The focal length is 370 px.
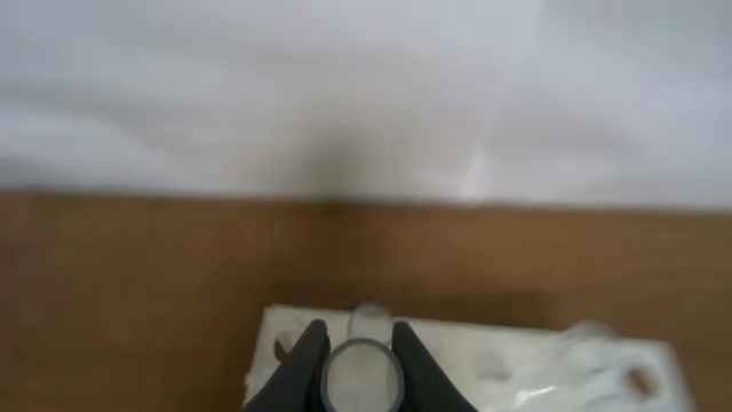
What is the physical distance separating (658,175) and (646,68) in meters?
0.115

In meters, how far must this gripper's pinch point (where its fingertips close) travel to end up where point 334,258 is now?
0.198

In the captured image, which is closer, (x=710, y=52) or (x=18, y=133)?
(x=710, y=52)

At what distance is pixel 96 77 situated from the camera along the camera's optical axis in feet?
0.762

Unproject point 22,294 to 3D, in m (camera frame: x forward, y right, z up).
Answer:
(0.274, -0.250, -0.066)

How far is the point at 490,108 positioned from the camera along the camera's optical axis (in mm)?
245

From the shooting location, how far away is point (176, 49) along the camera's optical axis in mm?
216

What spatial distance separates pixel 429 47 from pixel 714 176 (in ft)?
0.872

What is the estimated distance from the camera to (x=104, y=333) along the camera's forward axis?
258 mm

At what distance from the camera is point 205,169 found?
0.302m

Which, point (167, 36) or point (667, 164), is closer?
point (167, 36)

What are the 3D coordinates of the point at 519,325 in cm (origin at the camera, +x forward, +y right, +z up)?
(26.4, 11.6, -8.5)

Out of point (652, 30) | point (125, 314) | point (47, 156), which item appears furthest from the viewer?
point (47, 156)

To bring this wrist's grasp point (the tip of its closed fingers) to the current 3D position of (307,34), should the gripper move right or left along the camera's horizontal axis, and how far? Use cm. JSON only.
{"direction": "left", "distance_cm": 2.9}

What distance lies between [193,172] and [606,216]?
0.354m

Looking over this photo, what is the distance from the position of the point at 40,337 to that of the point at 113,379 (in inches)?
2.63

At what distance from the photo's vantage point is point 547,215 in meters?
0.320

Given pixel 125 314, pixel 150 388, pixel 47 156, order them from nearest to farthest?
pixel 150 388 → pixel 125 314 → pixel 47 156

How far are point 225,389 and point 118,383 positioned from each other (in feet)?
0.232

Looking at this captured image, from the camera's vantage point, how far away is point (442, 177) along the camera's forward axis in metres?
0.300

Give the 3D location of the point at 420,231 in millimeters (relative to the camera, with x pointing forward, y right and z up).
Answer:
(308, 52, -21)

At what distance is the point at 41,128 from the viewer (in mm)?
271

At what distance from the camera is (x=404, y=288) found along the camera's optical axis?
0.913ft

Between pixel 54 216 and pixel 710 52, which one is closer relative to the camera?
pixel 710 52

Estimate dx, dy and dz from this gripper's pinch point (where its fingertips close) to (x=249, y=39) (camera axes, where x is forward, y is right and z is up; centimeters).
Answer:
(11.3, -6.1, 13.1)

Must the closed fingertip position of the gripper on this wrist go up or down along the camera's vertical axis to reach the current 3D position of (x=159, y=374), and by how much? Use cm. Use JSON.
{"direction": "down", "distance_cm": 7.5}

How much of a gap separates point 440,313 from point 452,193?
10.2 centimetres
